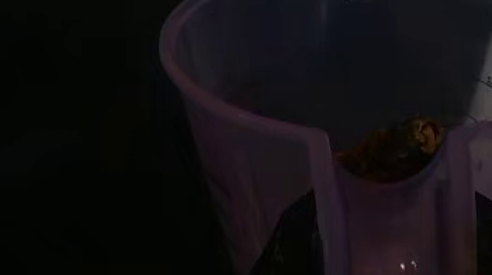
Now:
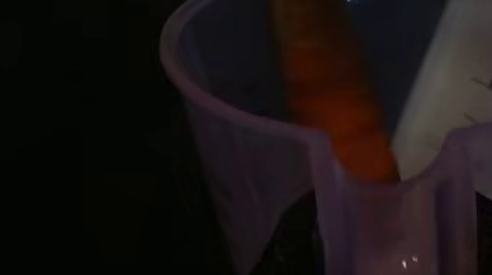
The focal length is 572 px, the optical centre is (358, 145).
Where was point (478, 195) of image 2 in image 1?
on the gripper
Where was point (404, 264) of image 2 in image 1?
moved
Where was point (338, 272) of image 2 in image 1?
on the gripper
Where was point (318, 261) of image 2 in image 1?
on the gripper
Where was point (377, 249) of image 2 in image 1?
moved
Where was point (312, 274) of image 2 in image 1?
on the gripper
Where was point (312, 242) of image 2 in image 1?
on the gripper
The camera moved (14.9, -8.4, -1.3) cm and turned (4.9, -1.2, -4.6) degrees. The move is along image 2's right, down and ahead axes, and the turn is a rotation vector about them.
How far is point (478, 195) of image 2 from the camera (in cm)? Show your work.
Same point in image 1: it moves with the camera, so can't triangulate
Depth by eye ~ 9.2 cm
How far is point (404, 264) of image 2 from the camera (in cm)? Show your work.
Same point in image 1: it moved, so can't triangulate
Depth by eye ~ 8.6 cm
